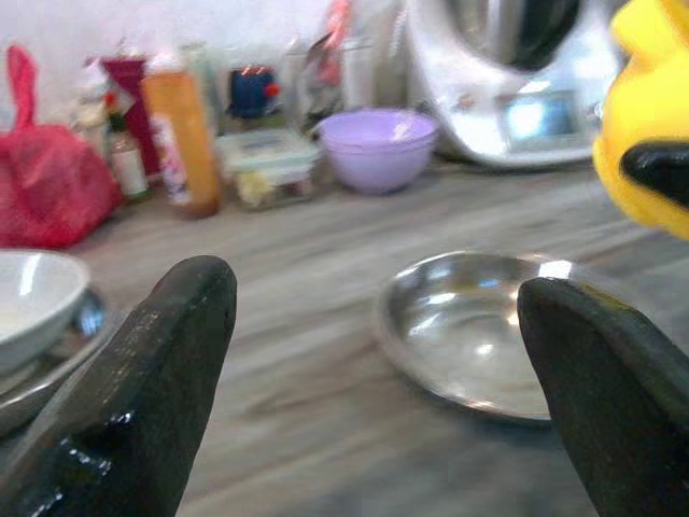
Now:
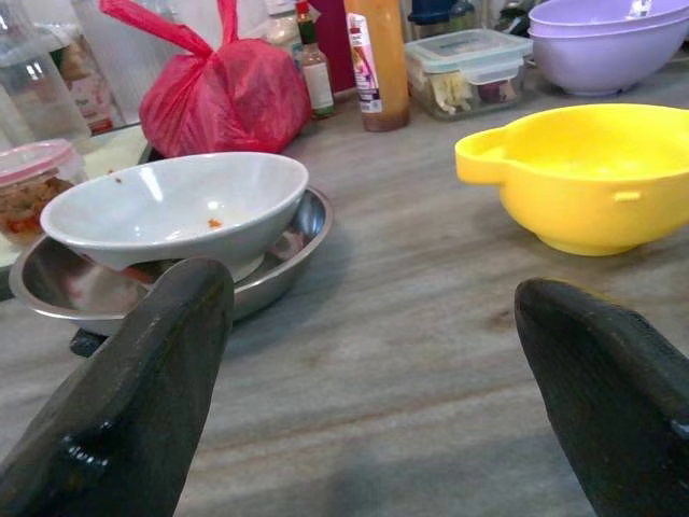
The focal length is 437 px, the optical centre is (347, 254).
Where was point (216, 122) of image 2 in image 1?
[1, 210]
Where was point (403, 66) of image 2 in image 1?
[209, 162]
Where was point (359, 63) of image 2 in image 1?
[165, 158]
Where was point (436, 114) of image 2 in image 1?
[244, 205]
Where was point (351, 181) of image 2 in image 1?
[151, 273]
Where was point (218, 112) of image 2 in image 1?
[3, 200]
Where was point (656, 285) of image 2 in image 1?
[381, 367]
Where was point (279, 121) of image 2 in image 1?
[78, 211]
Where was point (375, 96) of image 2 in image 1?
[182, 188]
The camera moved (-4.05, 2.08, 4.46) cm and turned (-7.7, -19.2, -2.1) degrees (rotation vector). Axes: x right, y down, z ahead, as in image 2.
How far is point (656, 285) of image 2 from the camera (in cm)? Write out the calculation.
Match in image 1: (381, 367)
Lens distortion: small
Without the rotation = (381, 367) rotated by (7.7, 19.2, 2.1) degrees = (532, 316)
Shift in x = 532 - 656 = -124 px
Pixels from centre = 532 - 347 = 185 px
Depth = (focal length × move right - pixels from centre × move ahead) / shift = (437 × (-4.05) - 185 × 4.46) / (-124) = (-1769.85 - 825.1) / (-124) = -2594.95 / (-124) = 20.9 cm
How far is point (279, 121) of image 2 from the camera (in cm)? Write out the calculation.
Match in image 1: (78, 211)
Lens distortion: small
Without the rotation = (78, 211) rotated by (7.7, 19.2, 2.1) degrees = (250, 153)
Shift in y = 153 - 121 = 32 px
Pixels from centre = 153 - 254 = -101 px
Depth = (focal length × move down - pixels from centre × move ahead) / shift = (437 × 2.08 - (-101) × 4.46) / 32 = (908.96 - (-450.46)) / 32 = 1359.42 / 32 = 42.5 cm
